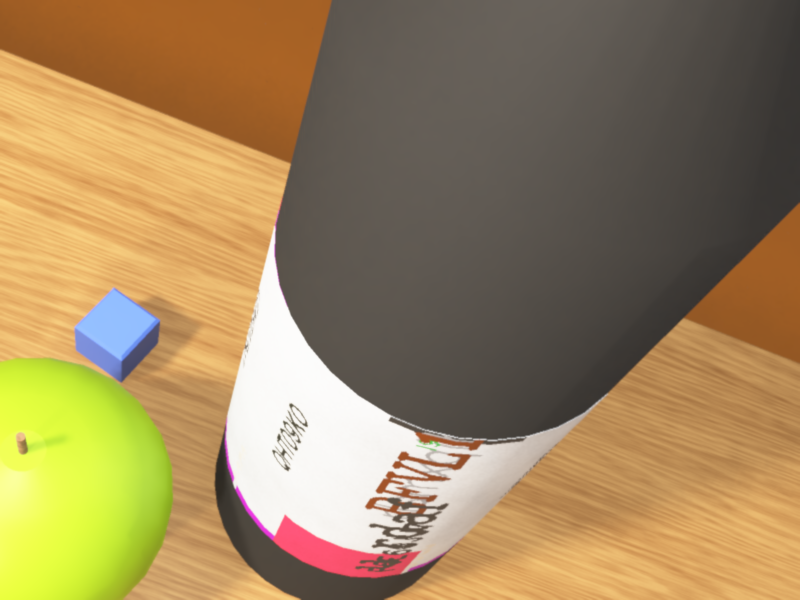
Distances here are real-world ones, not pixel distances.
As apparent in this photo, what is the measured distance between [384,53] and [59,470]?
17.1 cm

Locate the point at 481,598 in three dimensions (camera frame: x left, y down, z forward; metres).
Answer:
(-0.028, 0.104, 0.365)

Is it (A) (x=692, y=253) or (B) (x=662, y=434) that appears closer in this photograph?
(A) (x=692, y=253)

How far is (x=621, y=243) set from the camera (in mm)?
154

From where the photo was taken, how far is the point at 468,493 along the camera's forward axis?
255 millimetres

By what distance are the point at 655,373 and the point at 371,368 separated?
24.6cm

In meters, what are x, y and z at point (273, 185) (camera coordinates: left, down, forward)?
(0.051, -0.046, 0.427)

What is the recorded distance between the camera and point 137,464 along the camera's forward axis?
0.965 ft

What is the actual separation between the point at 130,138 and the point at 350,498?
0.22 metres

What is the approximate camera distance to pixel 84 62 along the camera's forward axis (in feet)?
4.29

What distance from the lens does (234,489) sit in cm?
32.4

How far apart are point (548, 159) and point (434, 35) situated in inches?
0.95

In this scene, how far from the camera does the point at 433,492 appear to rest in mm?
250

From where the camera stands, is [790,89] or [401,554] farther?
[401,554]

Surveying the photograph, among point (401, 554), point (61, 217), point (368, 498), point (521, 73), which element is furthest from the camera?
point (61, 217)

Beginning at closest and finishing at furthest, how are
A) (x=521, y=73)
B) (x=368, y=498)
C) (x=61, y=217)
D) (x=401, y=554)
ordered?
(x=521, y=73)
(x=368, y=498)
(x=401, y=554)
(x=61, y=217)

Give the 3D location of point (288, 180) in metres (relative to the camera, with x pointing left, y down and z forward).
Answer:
(0.023, -0.025, 0.216)

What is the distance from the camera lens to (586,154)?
0.15 meters

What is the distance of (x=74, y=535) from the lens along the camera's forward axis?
0.28m

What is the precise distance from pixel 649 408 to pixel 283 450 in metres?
0.20

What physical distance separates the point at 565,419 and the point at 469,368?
0.130 ft

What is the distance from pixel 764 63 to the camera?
0.14m

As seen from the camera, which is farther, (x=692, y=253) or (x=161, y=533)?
(x=161, y=533)
